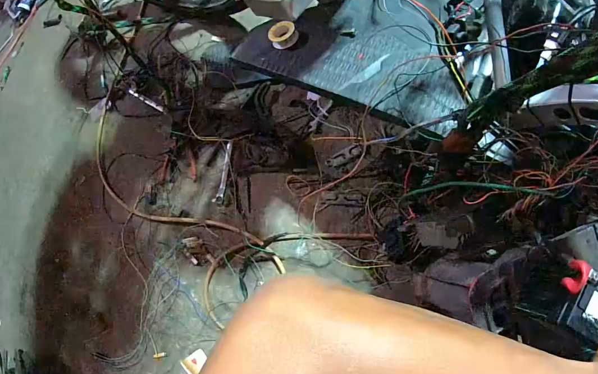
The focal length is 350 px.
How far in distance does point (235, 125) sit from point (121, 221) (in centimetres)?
31.8

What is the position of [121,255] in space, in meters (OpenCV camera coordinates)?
(-0.383, 0.132, 0.655)

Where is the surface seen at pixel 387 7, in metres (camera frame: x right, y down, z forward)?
(0.116, -0.266, 0.443)

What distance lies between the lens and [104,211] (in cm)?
67.8

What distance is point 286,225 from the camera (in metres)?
0.647

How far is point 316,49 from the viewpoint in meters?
0.449

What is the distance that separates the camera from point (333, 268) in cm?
62.2

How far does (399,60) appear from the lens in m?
0.404

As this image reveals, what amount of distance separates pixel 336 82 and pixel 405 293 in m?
0.409

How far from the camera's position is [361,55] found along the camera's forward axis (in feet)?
1.397

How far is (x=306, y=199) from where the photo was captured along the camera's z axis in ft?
2.143

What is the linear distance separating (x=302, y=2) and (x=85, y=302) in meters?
0.737

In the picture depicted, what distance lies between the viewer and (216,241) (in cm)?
65.4

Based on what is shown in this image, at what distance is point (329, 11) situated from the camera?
46.7 cm

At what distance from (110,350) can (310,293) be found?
0.679 m

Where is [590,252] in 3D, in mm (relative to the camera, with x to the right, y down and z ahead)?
(384, 77, 332)
